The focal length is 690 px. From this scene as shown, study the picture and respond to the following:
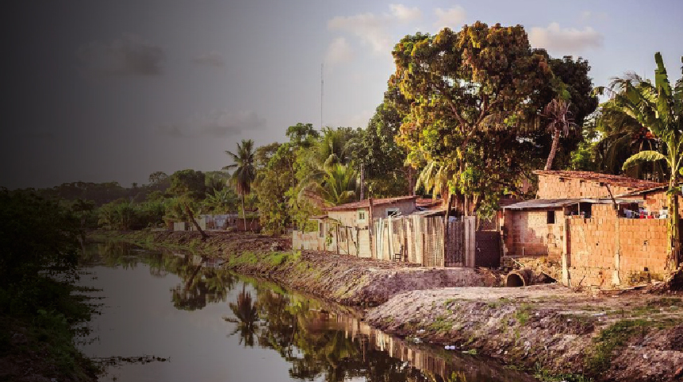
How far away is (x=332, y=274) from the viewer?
28.1m

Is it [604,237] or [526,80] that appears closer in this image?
[604,237]

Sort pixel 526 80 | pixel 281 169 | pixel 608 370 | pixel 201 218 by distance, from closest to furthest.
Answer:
1. pixel 608 370
2. pixel 526 80
3. pixel 281 169
4. pixel 201 218

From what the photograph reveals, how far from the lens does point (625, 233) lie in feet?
58.5

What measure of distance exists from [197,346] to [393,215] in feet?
53.9

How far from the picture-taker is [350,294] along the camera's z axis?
2428cm

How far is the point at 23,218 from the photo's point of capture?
1842cm

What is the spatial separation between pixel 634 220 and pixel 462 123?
12335 millimetres

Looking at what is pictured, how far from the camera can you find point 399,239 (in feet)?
89.7

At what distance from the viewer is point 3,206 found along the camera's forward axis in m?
18.3

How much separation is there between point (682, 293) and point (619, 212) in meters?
6.53

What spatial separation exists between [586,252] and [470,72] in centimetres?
1096

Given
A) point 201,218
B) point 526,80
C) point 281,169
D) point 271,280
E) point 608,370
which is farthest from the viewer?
point 201,218

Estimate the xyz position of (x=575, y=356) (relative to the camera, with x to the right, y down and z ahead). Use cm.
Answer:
(464, 327, 1359)

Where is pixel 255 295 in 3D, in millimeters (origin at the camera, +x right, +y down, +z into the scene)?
(-3660, 4474, 29266)

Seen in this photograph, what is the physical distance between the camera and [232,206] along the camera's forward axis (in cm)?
7750

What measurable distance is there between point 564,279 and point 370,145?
1071 inches

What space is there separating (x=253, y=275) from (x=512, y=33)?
18.6 m

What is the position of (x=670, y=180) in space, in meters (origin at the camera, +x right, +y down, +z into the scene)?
(8.55, -0.27, 17.80)

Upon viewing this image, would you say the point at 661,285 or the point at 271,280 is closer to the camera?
the point at 661,285

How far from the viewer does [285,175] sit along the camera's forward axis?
55906 mm

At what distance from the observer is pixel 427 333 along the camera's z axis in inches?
707

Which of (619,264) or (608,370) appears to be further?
(619,264)
